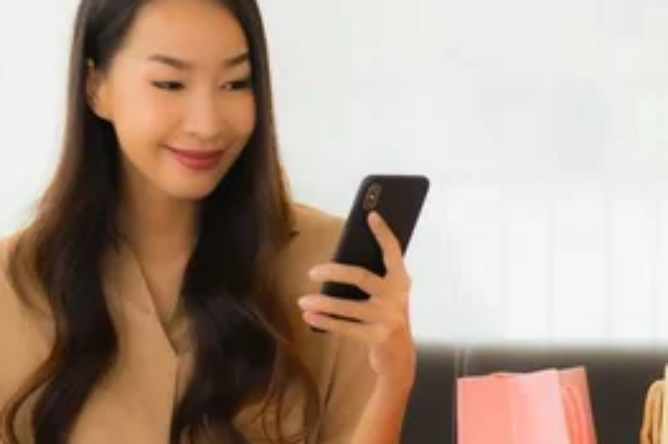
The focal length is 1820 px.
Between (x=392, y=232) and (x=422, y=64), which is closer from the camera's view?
(x=392, y=232)

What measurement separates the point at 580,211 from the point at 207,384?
0.95 metres

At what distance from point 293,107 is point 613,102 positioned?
48 cm

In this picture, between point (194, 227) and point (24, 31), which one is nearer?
point (194, 227)

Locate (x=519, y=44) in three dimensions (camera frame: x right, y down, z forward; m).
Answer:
(0.28, -0.27, 2.76)

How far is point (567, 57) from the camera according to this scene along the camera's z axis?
2.75 metres

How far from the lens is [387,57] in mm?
2772

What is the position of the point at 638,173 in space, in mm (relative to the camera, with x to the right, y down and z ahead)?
(462, -73, 2753)

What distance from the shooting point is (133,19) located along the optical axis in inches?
78.0

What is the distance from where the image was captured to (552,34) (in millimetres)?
2752

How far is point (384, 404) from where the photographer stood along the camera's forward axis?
186 centimetres

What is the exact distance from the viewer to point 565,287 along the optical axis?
9.03ft

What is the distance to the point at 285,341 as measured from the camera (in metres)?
2.01

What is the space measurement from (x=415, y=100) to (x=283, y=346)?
2.78 ft

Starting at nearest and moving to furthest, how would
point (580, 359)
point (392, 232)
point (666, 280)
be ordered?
point (392, 232) < point (580, 359) < point (666, 280)

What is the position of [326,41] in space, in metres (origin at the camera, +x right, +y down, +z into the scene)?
(-0.01, -0.27, 2.77)

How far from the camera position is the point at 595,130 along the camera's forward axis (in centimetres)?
276

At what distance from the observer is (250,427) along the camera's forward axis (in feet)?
6.60

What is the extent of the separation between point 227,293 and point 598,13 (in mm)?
970

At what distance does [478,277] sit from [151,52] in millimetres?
951

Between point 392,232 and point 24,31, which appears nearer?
point 392,232

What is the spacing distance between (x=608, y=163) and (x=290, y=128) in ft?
1.59

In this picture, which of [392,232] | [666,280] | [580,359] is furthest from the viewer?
[666,280]
